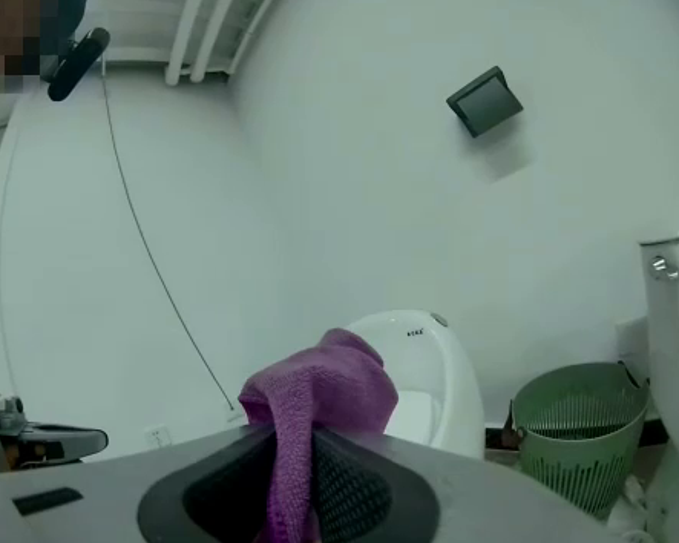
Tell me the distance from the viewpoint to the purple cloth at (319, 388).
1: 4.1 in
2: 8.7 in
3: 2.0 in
1
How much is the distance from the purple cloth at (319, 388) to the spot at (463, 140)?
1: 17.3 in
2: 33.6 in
2
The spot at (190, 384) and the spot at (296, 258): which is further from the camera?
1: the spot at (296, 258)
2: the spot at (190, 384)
1
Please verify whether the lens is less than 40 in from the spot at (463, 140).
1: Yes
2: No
1
